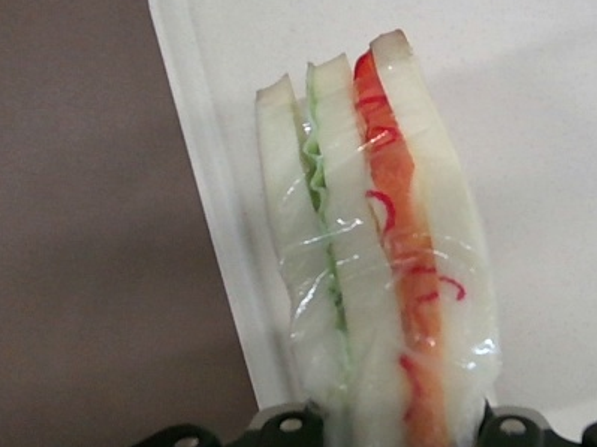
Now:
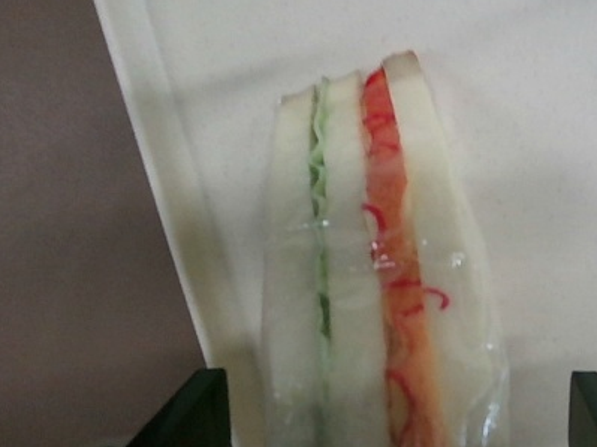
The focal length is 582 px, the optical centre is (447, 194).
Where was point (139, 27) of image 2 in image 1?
[195, 73]
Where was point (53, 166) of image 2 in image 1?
[115, 185]
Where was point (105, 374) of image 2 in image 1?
[152, 359]
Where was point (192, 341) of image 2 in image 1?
[228, 331]
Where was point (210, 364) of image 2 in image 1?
[245, 349]
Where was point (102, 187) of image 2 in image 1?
[156, 202]
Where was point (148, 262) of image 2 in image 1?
[193, 265]
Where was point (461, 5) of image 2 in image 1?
[456, 61]
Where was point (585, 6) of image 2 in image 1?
[554, 64]
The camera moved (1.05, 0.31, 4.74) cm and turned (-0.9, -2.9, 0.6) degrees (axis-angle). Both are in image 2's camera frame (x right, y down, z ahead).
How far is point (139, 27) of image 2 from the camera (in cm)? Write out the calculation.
Same point in image 1: (195, 73)
Lens distortion: small
Without the rotation = (195, 73) rotated by (0.9, 2.9, -0.6) degrees = (227, 68)
Shift in x = 227 - 139 = 88 px
Pixels from centre = 227 - 447 = -220 px
Depth = (focal length * move right - pixels from centre * move ahead) / shift = (582 * 1.05 - (-220) * 4.74) / 88 = (611.1 - (-1042.8)) / 88 = 1653.9 / 88 = 18.8 cm
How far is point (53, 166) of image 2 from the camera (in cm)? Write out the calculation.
Same point in image 1: (115, 185)
Lens distortion: small
Without the rotation = (115, 185) rotated by (0.9, 2.9, -0.6) degrees = (153, 179)
Shift in x = 153 - 53 = 100 px
Pixels from centre = 153 - 447 = -294 px
Depth = (focal length * move right - pixels from centre * move ahead) / shift = (582 * 1.05 - (-294) * 4.74) / 100 = (611.1 - (-1393.56)) / 100 = 2004.66 / 100 = 20.0 cm
